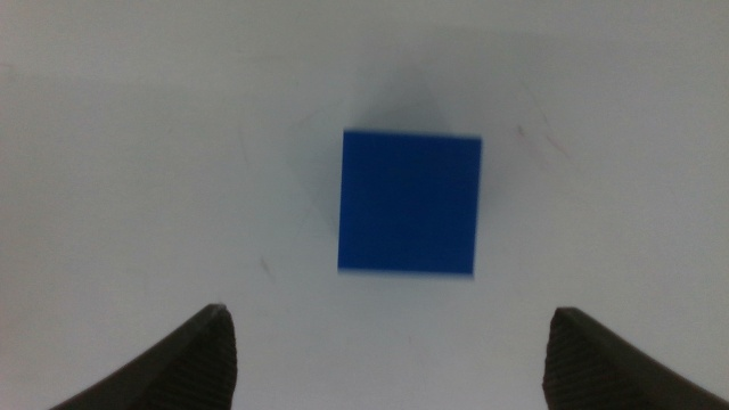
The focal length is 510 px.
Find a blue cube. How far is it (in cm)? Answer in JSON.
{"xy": [411, 204], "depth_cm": 18.6}
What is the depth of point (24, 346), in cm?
23.6
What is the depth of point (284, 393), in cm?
24.3
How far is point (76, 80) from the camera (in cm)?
23.1
